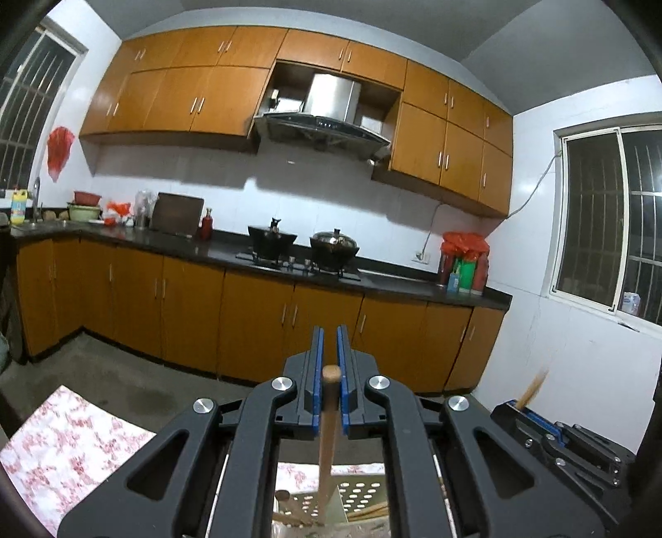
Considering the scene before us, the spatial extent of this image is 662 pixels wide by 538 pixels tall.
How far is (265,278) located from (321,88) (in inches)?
51.42

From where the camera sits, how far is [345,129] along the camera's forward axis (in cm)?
137.0

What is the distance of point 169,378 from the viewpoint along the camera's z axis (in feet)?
3.99

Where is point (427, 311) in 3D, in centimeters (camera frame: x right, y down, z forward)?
(59.7, 26.6, 148.5)

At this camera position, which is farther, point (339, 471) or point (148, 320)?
point (148, 320)

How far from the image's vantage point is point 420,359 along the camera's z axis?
1.54 metres

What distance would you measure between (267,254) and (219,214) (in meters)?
0.60

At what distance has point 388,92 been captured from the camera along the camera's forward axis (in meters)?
1.50

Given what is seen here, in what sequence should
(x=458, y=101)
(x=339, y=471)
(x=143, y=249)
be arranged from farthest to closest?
1. (x=458, y=101)
2. (x=143, y=249)
3. (x=339, y=471)

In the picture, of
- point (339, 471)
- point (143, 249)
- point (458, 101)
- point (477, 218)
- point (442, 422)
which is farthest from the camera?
point (477, 218)

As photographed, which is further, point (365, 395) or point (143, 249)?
point (143, 249)

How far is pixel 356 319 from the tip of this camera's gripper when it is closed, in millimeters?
1322

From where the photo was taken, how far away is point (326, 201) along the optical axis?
186.3cm

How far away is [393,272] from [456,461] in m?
2.01

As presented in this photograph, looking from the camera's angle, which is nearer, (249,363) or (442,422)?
(442,422)

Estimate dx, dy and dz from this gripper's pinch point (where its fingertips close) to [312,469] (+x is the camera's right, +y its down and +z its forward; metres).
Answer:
(-0.031, 0.302, 0.200)

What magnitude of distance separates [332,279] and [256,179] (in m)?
0.98

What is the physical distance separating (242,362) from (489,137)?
8.024 feet

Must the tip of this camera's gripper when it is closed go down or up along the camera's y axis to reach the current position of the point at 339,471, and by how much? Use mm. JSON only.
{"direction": "down", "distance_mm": 312}

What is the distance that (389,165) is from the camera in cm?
153.4

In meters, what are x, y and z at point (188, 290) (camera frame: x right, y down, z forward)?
(-0.784, 0.121, 1.248)

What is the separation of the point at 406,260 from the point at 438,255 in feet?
1.01

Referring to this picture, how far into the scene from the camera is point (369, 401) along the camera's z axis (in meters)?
0.07

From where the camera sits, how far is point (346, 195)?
1879 mm

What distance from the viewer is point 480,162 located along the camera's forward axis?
160.6 centimetres

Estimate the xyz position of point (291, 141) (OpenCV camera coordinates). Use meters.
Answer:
(-0.281, -0.924, 1.685)

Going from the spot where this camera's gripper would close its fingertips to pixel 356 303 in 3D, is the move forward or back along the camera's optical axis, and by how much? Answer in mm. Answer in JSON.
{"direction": "forward", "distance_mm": 1275}
